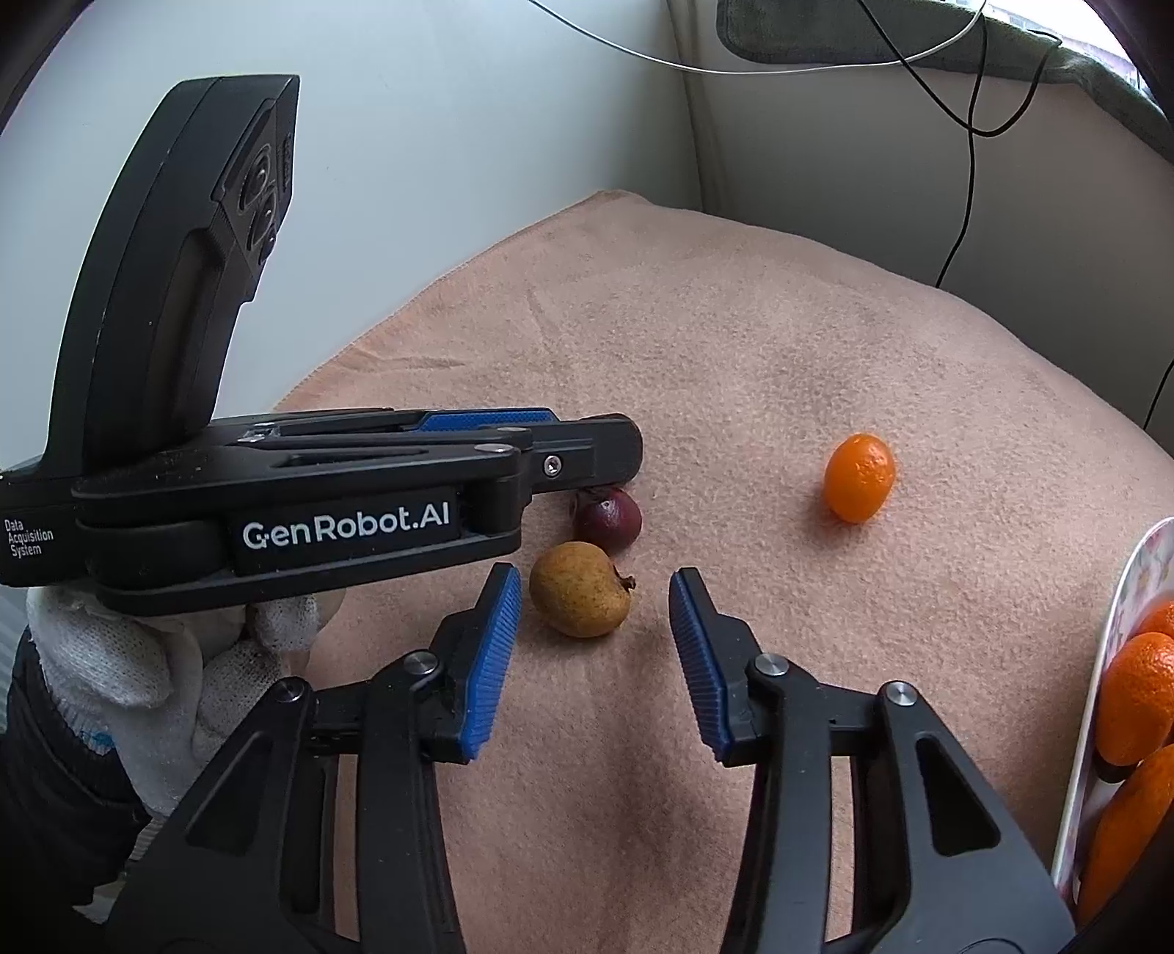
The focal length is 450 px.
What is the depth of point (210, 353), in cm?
7.5
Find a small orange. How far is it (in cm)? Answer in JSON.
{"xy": [858, 476], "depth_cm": 12.0}
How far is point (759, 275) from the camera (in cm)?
21.7
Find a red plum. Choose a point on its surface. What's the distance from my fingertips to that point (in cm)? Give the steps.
Where the fingertips would meet: pixel (593, 588), depth ~ 12.9 cm
Red plum: pixel (607, 519), depth ~ 13.8 cm
Forward = object depth - fingertip depth = 13.8 - 12.9 = 0.9 cm
Right of the fingertips ~ 0.4 cm
Down from the fingertips ~ -2.0 cm
Total distance = sqrt(forward**2 + right**2 + down**2) = sqrt(0.9**2 + 0.4**2 + (-2.0)**2) = 2.2 cm
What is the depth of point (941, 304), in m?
0.176
